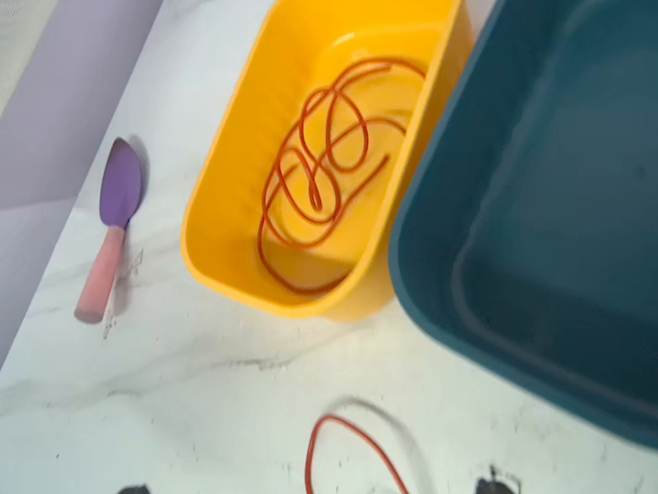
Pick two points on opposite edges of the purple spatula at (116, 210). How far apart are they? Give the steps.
True size ≈ 19.5 cm
Edge pixels: (94, 322), (130, 146)
Apparent size = √((130 − 94)² + (322 − 146)²) = 180 px
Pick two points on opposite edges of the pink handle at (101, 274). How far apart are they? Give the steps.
True size ≈ 10.0 cm
Edge pixels: (86, 322), (118, 227)
Apparent size = √((118 − 86)² + (322 − 227)²) = 100 px
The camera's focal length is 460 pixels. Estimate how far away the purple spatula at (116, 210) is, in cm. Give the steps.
Depth = focal length × true size / apparent size = 460 × 19.5 / 180 = 49.8 cm
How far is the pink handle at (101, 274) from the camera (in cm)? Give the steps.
Depth = focal length × true size / apparent size = 460 × 10.0 / 100 = 46.0 cm
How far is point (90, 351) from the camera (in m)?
0.460
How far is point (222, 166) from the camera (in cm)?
35.0
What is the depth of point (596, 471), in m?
0.210
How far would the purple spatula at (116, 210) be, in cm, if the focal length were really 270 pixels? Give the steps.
Depth = focal length × true size / apparent size = 270 × 19.5 / 180 = 29.2 cm
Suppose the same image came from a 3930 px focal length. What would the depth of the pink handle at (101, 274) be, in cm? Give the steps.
Depth = focal length × true size / apparent size = 3930 × 10.0 / 100 = 393.0 cm
